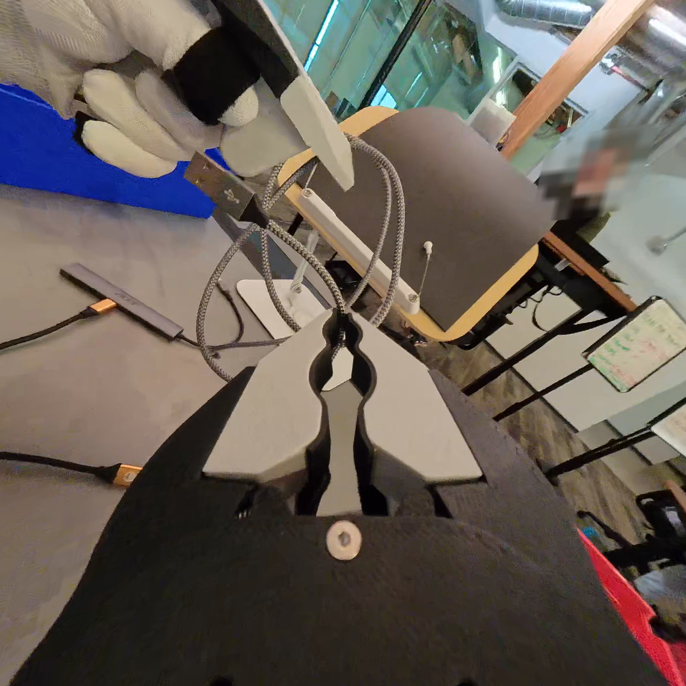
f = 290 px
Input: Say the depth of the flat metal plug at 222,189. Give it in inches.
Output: around 3.7 inches
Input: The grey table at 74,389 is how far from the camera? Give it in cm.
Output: around 23.5 centimetres
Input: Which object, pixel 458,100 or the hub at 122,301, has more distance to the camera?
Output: pixel 458,100
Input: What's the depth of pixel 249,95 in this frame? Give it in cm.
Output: around 13.2 centimetres
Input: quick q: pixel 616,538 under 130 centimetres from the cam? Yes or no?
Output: no
